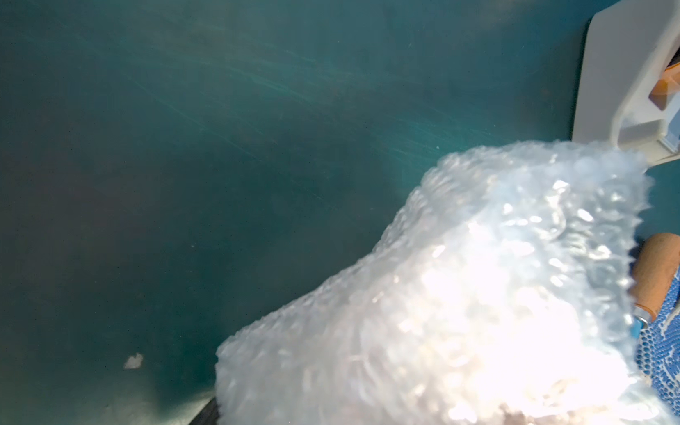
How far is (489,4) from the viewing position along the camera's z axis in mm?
181

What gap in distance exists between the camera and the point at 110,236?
0.325 ft

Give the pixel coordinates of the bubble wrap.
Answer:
(469, 318)

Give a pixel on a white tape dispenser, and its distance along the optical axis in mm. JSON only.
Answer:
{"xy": [634, 70], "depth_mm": 191}

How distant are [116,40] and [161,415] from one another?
0.14m

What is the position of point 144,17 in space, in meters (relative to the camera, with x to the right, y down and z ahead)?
(-0.076, -0.070, 0.107)

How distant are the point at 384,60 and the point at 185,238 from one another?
0.13m

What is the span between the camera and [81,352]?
0.307 feet

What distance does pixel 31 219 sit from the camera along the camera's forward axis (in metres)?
0.09

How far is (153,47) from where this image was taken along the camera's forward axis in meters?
0.11

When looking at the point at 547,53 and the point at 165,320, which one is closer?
the point at 165,320

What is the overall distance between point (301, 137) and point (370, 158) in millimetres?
37

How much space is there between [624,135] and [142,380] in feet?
0.96

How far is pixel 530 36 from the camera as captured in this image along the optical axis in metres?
0.20

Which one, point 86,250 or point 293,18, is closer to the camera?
point 86,250

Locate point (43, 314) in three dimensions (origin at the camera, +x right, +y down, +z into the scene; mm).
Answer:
(-105, 34, 90)

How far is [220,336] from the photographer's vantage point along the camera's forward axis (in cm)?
11.2

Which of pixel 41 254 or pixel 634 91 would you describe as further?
pixel 634 91

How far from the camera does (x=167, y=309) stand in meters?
0.10
